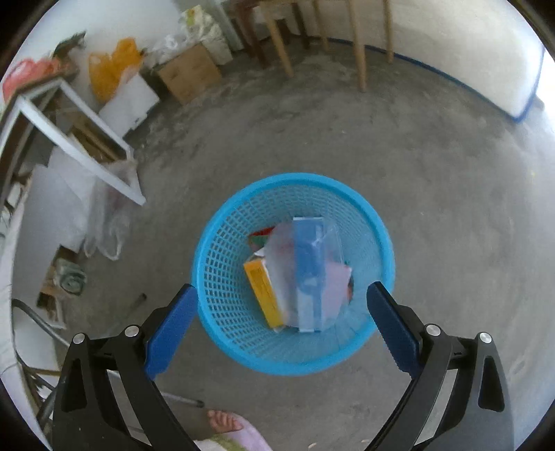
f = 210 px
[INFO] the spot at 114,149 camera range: 97.0cm.
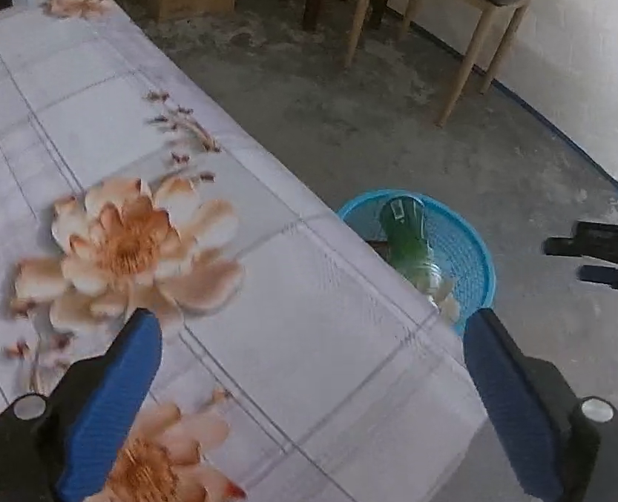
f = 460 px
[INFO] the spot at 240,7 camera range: 140.2cm.
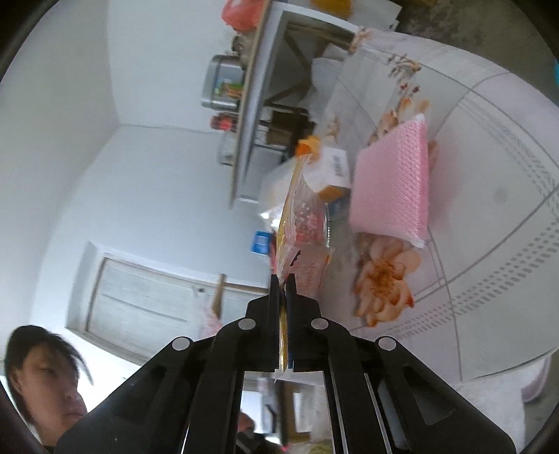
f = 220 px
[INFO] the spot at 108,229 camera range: 168.5cm.
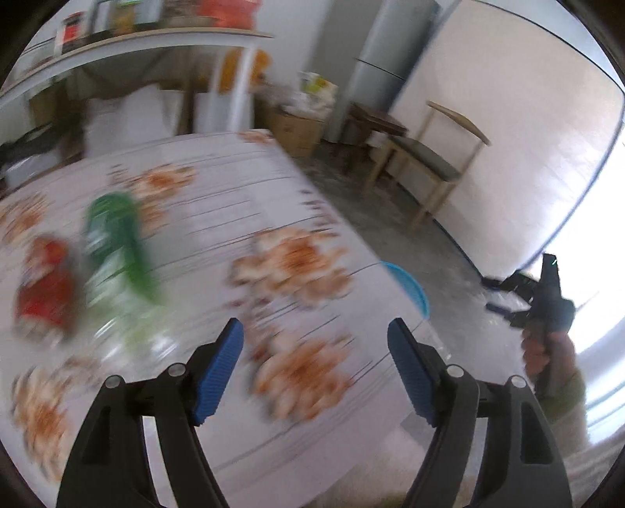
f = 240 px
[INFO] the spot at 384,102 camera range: 154.4cm.
